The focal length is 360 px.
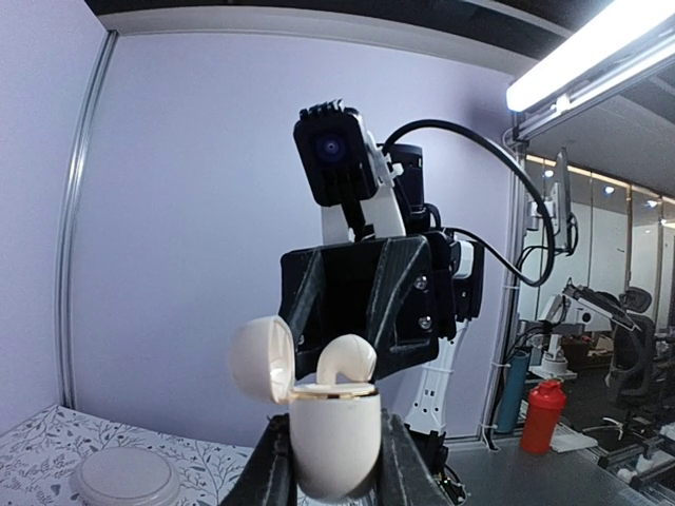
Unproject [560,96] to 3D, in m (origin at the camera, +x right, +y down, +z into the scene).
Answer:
(0.409, -0.274, 0.522)

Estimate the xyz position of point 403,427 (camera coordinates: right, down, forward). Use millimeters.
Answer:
(18, 46, 83)

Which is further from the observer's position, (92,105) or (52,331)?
(92,105)

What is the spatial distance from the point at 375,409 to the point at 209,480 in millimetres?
622

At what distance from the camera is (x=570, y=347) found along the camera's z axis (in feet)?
11.357

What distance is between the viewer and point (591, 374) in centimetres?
343.4

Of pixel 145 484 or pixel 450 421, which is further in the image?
pixel 450 421

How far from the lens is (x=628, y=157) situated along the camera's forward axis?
3.123 m

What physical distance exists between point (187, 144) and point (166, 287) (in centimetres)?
31.0

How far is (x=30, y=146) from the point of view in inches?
20.42

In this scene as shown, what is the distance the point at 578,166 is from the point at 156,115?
14.782 feet

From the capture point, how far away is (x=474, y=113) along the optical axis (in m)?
0.767

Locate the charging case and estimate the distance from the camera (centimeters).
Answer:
(335, 427), 7.0 centimeters

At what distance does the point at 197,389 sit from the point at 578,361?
4342 millimetres

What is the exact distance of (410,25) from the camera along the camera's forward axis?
6.169ft

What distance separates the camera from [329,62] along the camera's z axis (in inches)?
29.32

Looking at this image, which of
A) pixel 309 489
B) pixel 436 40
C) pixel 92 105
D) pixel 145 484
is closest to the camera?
pixel 309 489

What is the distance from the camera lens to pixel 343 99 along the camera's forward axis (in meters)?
0.743
